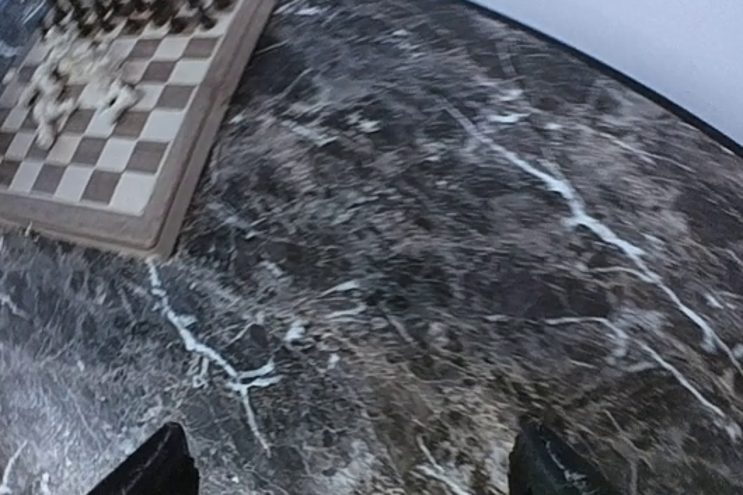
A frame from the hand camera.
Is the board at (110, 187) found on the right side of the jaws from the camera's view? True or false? False.
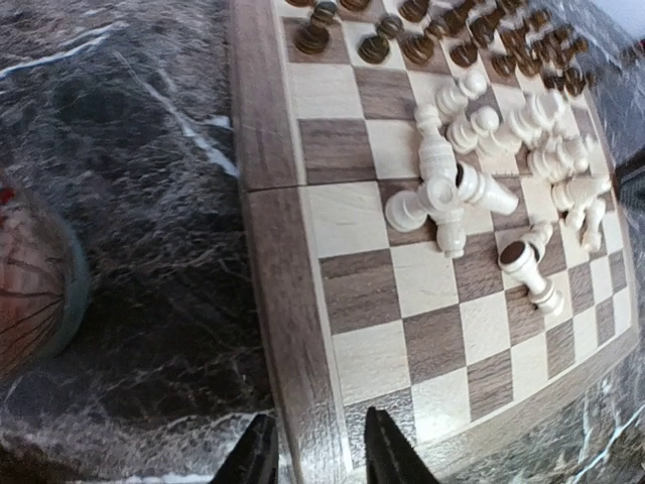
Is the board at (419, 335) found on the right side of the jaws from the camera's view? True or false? True.
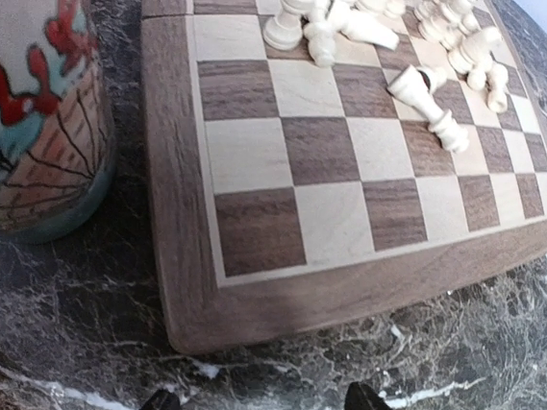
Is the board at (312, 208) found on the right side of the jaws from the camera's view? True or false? True.
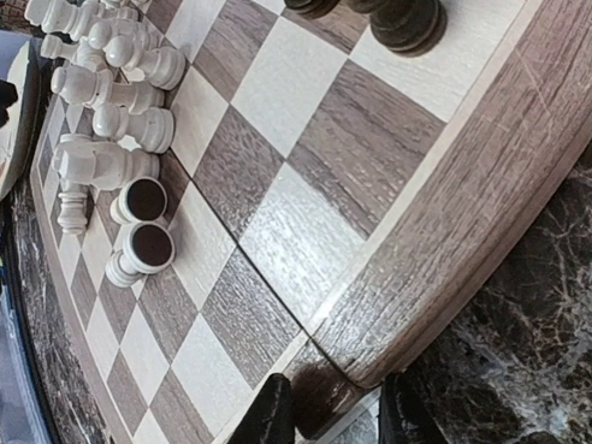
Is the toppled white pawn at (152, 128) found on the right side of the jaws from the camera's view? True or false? False.
